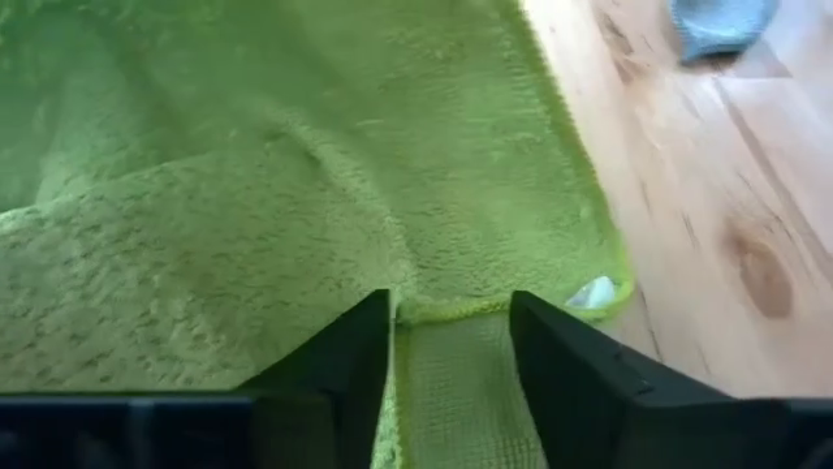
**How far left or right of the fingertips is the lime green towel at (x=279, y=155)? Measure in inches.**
2 in to the left.

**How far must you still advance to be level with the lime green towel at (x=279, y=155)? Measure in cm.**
5 cm.

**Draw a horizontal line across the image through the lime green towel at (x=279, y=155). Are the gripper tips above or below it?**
Below.

